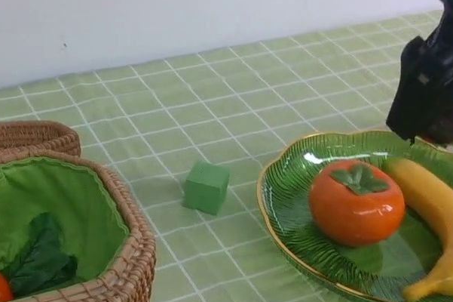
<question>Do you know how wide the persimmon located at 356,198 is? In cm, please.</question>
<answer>Just about 8.1 centimeters.</answer>
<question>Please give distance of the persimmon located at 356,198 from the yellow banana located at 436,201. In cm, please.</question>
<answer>The distance is about 8.6 centimeters.</answer>
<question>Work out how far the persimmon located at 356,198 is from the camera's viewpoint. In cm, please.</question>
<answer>The camera is 56.9 centimeters from the persimmon located at 356,198.</answer>
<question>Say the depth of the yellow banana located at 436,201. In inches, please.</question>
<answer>Approximately 23.7 inches.</answer>
